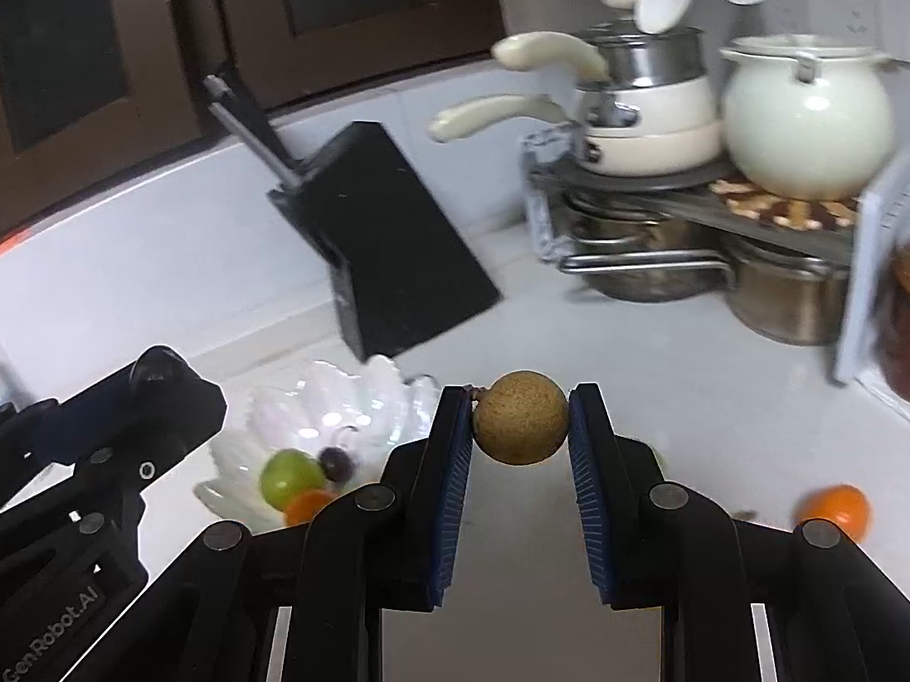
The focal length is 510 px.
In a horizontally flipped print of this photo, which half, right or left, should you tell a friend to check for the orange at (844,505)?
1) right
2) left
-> 2
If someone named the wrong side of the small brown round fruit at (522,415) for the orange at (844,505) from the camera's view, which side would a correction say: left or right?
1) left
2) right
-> 2
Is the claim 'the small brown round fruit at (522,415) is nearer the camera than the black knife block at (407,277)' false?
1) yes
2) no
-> 2
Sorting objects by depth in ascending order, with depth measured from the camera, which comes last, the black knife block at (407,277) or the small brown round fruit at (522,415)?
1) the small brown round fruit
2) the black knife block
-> 2
